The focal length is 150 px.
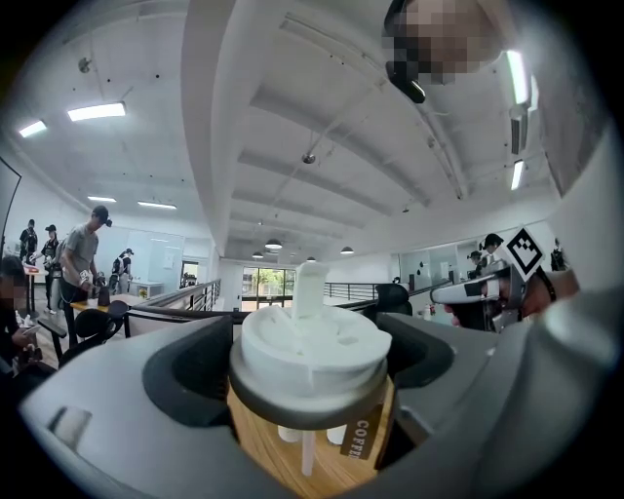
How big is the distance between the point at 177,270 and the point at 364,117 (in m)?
6.338

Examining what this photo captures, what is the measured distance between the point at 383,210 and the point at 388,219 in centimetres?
56.1

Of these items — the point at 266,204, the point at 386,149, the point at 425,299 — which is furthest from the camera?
the point at 266,204

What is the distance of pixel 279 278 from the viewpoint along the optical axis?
712.5 cm

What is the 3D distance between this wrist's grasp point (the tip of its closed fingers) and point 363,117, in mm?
3033

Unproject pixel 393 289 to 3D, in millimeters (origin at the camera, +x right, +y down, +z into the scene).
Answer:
(664, 337, 1046)

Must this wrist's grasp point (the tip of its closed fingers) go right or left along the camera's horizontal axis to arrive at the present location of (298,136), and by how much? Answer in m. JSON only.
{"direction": "left", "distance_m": 0.211}

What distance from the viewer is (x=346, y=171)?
345.5 cm

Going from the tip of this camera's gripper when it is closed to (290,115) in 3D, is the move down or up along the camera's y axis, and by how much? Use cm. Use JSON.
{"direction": "up", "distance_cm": 211.3}

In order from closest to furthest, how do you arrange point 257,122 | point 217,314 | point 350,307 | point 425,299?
point 217,314 → point 350,307 → point 425,299 → point 257,122

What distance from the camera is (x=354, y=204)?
16.618 feet

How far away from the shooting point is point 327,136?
7.257ft

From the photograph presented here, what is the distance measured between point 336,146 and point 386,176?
144.1cm

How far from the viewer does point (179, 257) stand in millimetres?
3986

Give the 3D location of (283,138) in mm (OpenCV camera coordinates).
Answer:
(-515, -2159, 2511)

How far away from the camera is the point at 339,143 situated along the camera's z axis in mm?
2340

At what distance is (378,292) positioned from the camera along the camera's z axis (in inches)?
38.96

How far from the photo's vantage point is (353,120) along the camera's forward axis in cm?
201.2

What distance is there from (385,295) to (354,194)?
4.172 meters

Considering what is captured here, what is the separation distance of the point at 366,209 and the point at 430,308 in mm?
4856

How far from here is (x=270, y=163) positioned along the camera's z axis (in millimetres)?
3175

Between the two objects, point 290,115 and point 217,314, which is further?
point 290,115

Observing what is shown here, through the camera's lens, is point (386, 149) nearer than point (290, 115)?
No

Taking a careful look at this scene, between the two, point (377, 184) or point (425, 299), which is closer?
point (425, 299)

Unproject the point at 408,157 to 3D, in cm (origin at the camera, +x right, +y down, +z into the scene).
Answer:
(223.9, -204.5, 265.8)

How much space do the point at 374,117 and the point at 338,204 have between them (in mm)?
3301

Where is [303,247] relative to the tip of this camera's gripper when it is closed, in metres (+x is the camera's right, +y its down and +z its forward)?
(-0.288, -0.069, 7.244)
